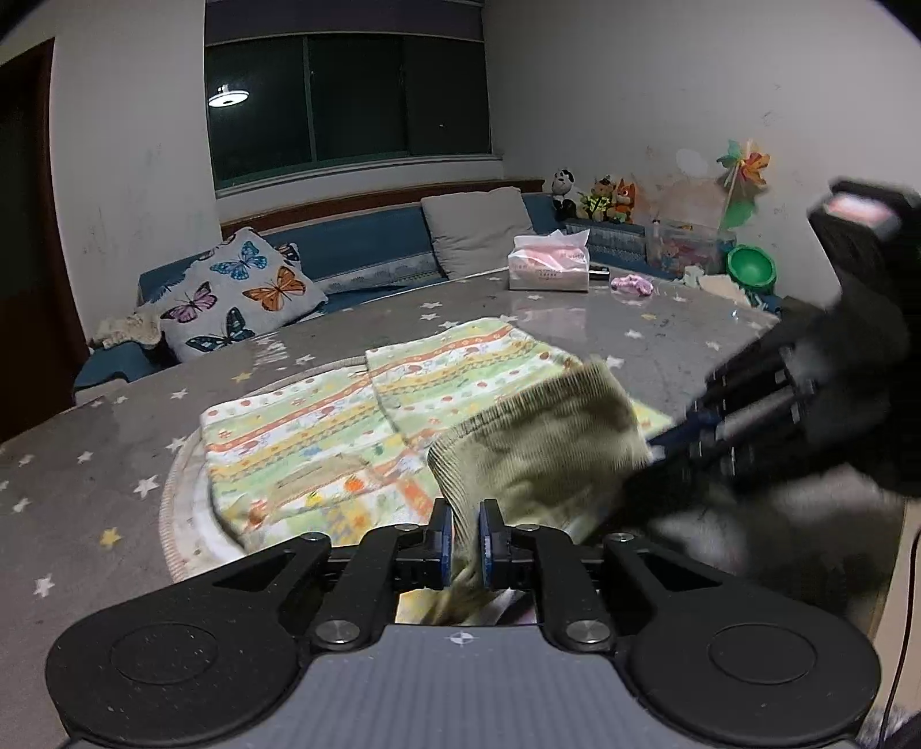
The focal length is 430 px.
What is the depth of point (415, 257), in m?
2.039
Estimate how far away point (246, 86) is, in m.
1.820
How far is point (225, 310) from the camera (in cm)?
132.9
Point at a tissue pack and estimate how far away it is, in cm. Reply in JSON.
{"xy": [550, 268], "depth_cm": 60.6}
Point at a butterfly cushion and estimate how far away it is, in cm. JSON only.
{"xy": [242, 294], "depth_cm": 138.1}
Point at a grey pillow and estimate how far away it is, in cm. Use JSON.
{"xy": [478, 231], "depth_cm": 204.6}
